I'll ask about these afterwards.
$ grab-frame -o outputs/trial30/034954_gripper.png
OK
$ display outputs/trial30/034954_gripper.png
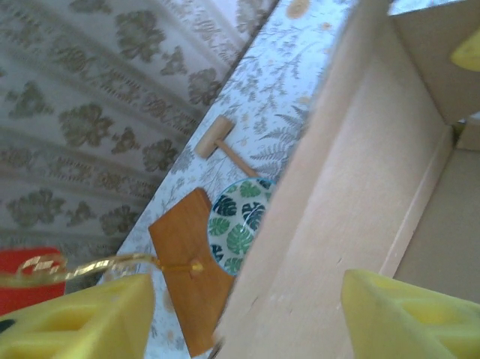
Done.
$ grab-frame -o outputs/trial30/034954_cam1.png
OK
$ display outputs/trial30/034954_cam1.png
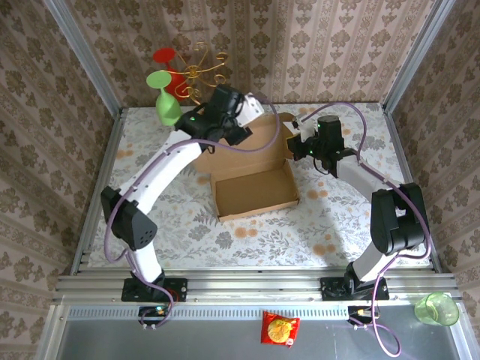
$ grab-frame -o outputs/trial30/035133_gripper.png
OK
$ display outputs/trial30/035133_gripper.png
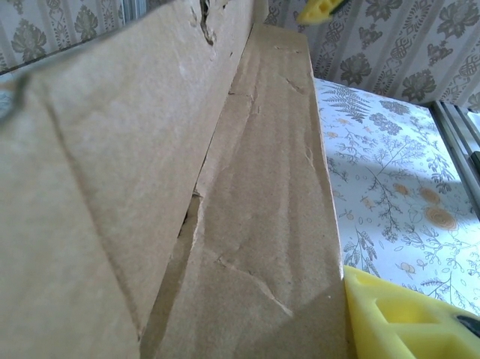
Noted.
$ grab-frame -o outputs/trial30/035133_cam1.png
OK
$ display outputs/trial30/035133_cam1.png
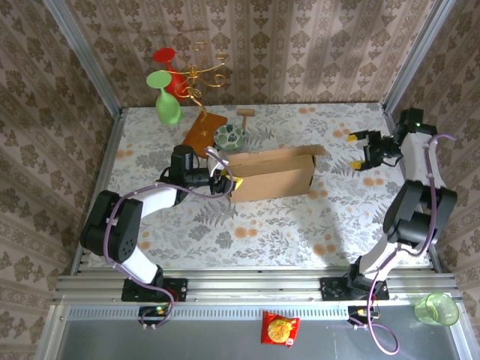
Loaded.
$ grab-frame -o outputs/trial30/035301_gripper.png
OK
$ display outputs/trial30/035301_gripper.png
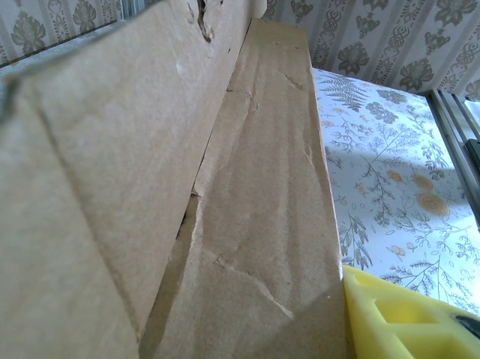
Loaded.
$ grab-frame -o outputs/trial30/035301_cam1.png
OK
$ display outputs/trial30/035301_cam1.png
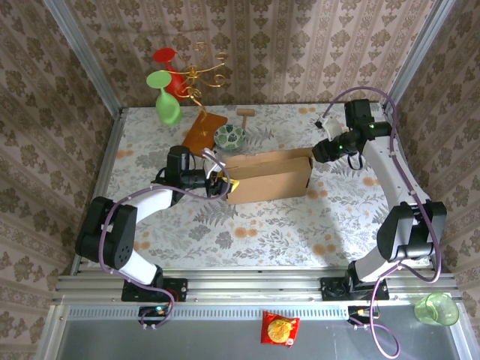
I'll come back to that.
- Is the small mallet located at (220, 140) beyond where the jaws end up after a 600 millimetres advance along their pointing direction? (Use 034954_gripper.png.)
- no
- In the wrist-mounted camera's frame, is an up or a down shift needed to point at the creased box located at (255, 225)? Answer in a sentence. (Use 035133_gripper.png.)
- Shift up.
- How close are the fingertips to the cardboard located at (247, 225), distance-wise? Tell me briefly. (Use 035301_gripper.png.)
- 25 millimetres in a straight line.
